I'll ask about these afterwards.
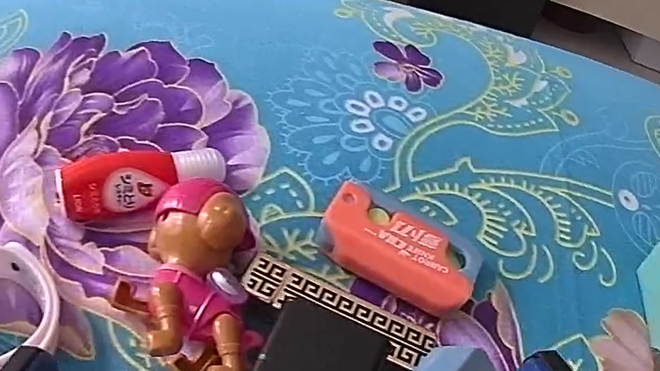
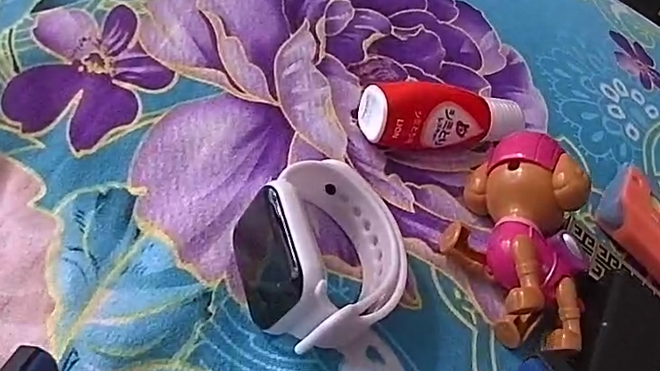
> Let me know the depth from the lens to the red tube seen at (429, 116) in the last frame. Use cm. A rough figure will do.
Approximately 20 centimetres
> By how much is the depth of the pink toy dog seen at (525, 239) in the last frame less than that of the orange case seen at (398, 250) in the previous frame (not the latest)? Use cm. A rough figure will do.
5 centimetres
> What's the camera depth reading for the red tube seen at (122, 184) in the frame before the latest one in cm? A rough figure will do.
Approximately 23 centimetres
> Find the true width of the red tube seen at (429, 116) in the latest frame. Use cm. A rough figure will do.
Approximately 3 centimetres
